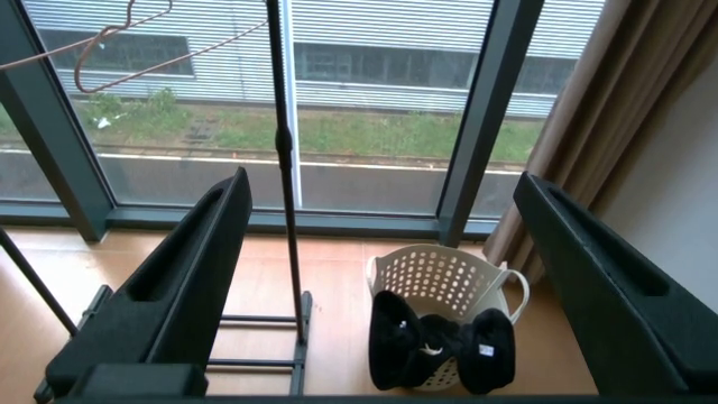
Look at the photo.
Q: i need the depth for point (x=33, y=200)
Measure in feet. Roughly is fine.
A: Around 5 feet.
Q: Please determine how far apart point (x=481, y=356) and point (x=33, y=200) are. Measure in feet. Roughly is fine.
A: Around 6 feet.
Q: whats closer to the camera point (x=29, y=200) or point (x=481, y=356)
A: Point (x=481, y=356).
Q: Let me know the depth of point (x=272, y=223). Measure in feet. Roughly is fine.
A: Around 5 feet.
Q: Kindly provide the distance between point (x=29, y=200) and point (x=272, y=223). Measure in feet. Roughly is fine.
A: Around 3 feet.
